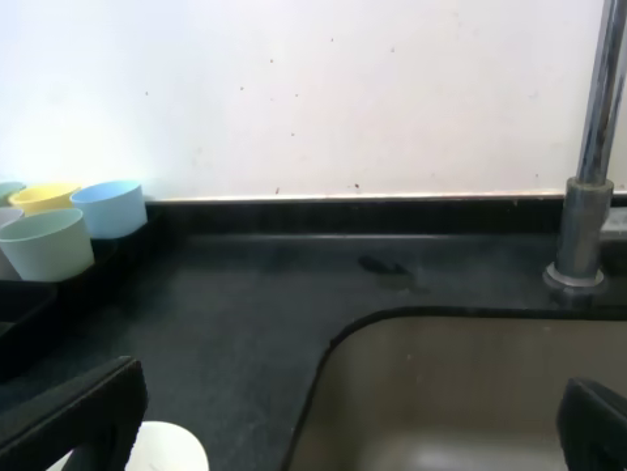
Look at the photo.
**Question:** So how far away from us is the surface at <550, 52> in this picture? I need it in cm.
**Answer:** 38.0 centimeters

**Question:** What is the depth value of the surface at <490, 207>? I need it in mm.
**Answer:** 444 millimeters

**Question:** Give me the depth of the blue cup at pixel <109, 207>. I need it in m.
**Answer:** 0.492 meters

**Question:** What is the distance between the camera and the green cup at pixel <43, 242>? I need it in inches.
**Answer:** 16.4 inches

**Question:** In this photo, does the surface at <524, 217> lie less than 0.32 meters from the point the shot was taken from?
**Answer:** no

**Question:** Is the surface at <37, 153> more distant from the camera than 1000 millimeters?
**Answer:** no

